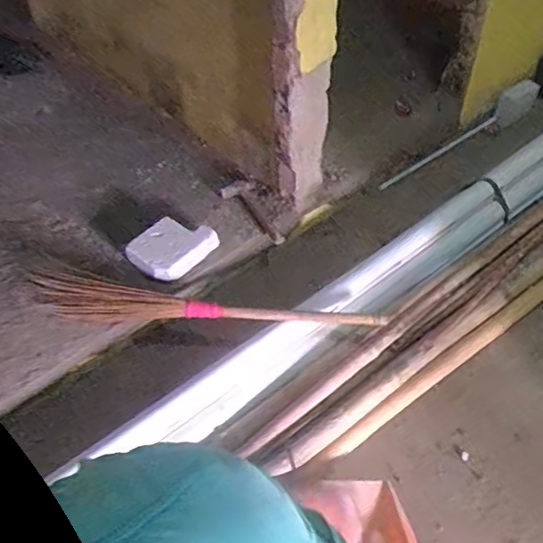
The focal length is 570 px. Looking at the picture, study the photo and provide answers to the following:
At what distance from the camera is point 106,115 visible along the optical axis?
215.3 centimetres

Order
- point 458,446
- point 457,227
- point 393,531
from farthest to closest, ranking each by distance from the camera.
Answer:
point 457,227
point 458,446
point 393,531

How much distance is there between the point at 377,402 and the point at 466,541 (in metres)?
0.400

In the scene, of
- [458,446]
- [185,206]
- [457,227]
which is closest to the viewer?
[458,446]

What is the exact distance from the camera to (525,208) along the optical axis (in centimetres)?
216.7

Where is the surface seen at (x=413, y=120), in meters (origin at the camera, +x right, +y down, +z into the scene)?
(0.547, -0.581, 2.204)

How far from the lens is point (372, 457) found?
1.552 meters

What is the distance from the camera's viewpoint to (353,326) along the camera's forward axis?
5.609ft

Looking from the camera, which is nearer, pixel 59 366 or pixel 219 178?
pixel 59 366

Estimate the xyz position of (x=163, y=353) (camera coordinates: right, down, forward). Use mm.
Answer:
(-330, 251, 1747)

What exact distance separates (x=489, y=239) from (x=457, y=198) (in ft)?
0.637

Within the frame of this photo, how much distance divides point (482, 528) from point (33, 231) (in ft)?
5.287

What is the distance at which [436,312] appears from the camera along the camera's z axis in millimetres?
1773

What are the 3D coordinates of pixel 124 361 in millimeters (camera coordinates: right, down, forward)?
(-445, 273, 1729)

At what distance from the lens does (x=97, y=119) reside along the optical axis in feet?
6.948

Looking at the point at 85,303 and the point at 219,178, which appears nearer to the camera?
the point at 85,303

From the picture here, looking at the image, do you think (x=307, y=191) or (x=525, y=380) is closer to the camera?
(x=525, y=380)

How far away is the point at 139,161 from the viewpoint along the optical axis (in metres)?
2.202

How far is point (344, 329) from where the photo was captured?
1.712 metres

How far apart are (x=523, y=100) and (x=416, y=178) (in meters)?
0.768

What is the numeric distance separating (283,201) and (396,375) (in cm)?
75.3

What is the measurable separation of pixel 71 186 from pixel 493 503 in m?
1.829

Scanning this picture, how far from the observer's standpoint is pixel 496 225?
6.641 feet
